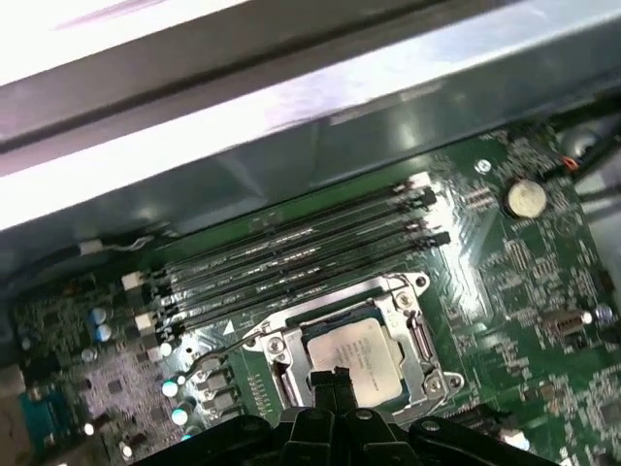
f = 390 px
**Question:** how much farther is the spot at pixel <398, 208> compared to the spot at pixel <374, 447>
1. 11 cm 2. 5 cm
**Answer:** 1

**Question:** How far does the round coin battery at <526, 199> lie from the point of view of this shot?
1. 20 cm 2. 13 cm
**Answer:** 1

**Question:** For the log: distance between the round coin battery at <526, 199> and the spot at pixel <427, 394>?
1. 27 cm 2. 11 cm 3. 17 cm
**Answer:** 2

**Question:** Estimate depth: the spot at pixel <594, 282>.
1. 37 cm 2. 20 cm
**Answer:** 2

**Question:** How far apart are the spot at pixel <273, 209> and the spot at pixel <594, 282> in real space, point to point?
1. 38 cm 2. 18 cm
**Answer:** 2

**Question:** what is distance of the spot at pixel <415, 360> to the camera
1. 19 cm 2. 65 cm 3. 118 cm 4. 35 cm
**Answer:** 1

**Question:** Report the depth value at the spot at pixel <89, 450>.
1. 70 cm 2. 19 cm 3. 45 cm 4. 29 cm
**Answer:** 2

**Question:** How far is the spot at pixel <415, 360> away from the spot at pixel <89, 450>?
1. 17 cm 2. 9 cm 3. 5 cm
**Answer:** 1

